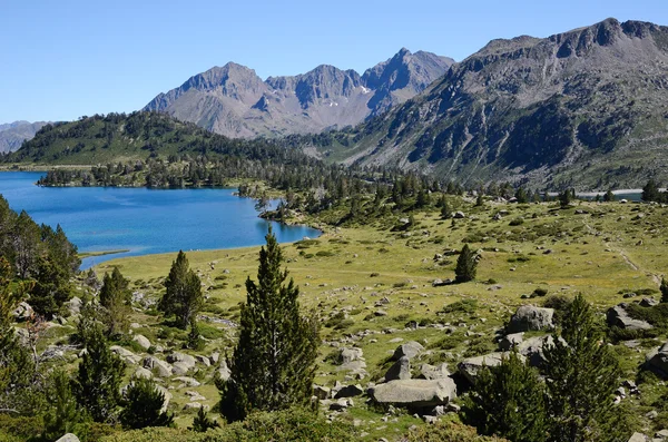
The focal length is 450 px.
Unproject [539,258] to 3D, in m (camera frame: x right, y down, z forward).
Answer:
(33.97, 6.26, 73.69)

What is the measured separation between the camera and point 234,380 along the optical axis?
21.7 m

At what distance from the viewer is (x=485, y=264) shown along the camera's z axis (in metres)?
73.4

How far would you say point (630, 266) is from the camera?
62.6 m

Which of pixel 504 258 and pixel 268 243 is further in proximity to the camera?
pixel 504 258

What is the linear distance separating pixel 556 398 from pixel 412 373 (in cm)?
1152

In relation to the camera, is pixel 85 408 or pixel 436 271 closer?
pixel 85 408

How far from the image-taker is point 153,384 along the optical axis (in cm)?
2467

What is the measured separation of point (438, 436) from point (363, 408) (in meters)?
9.51

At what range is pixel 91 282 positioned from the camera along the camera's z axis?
7375 cm

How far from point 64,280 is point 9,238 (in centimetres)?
2594

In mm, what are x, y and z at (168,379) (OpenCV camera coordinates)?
(-12536, 11987, 33781)

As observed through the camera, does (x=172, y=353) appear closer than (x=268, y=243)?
No

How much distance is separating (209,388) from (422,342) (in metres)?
17.4

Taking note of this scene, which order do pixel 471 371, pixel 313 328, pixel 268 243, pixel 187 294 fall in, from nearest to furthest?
pixel 268 243 < pixel 471 371 < pixel 313 328 < pixel 187 294

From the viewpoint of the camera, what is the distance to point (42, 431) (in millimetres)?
20062

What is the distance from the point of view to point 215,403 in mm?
29547

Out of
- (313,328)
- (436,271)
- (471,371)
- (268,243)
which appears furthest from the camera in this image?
(436,271)

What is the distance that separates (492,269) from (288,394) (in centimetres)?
5828

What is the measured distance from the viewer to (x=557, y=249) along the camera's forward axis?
7931cm

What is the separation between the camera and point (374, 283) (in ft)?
241

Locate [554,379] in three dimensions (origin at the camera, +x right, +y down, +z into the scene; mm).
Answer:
(8913, 6376, 17969)

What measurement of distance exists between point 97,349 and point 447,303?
38672 millimetres
